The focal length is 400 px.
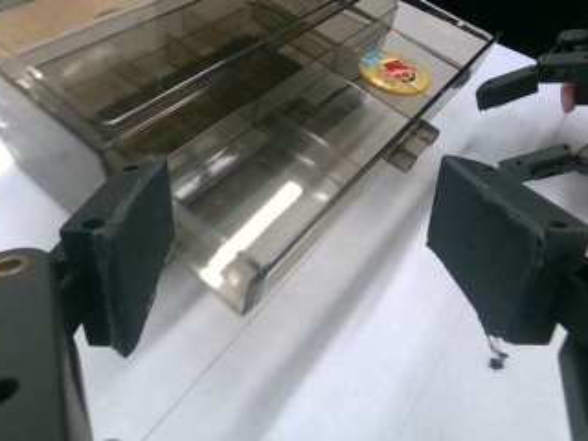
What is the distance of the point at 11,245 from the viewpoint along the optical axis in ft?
0.726

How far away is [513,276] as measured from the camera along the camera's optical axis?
0.274 feet

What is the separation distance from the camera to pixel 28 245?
0.223 m

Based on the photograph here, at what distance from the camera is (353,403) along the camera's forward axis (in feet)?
0.657

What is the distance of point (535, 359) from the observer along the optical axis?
230mm

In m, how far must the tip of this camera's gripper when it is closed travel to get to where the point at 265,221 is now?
0.149

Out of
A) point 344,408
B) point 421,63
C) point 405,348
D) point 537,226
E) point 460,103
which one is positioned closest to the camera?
point 537,226

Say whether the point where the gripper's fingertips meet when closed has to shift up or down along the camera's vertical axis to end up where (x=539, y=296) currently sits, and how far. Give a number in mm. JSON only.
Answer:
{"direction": "down", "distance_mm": 20}

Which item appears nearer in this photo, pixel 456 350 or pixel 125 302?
pixel 125 302

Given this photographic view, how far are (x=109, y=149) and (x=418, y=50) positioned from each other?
0.222 meters

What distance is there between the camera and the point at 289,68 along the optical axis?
214 mm

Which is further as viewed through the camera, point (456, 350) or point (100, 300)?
point (456, 350)

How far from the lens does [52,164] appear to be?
190 mm

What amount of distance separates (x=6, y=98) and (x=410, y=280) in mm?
233

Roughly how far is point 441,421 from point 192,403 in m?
0.124

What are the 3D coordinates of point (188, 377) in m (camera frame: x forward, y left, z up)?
(0.195, 0.052, -0.078)

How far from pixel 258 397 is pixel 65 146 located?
0.144 meters

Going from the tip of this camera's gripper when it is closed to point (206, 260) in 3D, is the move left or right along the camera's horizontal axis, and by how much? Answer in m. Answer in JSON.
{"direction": "left", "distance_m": 0.031}

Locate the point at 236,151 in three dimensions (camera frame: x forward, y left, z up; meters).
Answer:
(0.217, 0.032, 0.038)

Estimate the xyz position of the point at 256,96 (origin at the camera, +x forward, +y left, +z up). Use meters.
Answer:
(0.203, 0.019, 0.063)

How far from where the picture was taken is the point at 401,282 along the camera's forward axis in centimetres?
24.6

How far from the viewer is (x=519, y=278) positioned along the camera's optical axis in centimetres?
8.2

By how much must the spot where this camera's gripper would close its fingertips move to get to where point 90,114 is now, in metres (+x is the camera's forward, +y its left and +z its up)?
(0.039, 0.077, 0.035)

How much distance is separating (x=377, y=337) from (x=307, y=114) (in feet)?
0.472

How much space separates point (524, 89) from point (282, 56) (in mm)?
195

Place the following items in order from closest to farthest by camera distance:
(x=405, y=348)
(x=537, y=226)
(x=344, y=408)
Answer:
(x=537, y=226) < (x=344, y=408) < (x=405, y=348)

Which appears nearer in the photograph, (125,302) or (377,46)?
(125,302)
